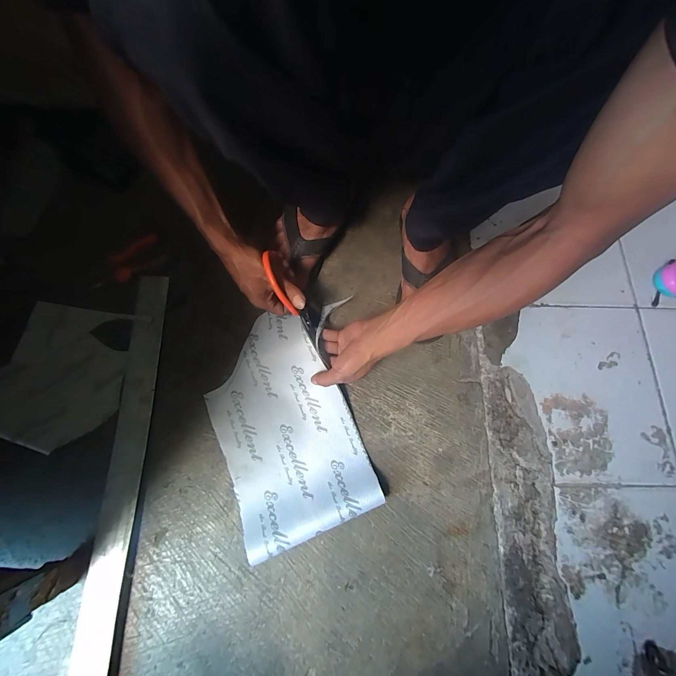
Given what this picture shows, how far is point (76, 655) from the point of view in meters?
0.387

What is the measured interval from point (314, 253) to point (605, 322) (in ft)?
1.744

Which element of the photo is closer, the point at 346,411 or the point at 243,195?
the point at 346,411

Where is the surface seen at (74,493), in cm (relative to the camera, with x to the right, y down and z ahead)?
(-38.3, 22.6, 43.9)

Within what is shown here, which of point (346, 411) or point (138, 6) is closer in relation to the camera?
point (138, 6)

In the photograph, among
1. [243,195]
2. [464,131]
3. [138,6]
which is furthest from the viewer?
[243,195]

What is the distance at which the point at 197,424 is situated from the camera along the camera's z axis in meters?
0.477

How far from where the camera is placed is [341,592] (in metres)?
0.431

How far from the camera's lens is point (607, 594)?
0.434m

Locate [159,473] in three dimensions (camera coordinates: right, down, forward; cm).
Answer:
(-27.2, 20.7, 46.0)

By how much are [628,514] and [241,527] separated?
0.580 m

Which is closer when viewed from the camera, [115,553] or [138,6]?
[138,6]

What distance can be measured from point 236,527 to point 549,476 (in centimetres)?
48.8

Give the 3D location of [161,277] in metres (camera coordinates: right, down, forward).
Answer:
(-0.304, -0.105, 0.519)

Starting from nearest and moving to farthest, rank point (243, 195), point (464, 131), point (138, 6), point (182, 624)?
point (138, 6) < point (464, 131) < point (182, 624) < point (243, 195)

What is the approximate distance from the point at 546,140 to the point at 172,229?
21.60 inches

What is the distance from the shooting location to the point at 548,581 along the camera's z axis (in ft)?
1.447

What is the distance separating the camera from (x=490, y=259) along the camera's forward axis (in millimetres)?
314

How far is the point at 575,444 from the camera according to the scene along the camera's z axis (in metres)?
0.485

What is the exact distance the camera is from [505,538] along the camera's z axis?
0.457m

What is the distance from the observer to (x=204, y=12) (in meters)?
0.161

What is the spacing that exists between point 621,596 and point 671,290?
50.2cm

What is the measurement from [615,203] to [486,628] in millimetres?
553
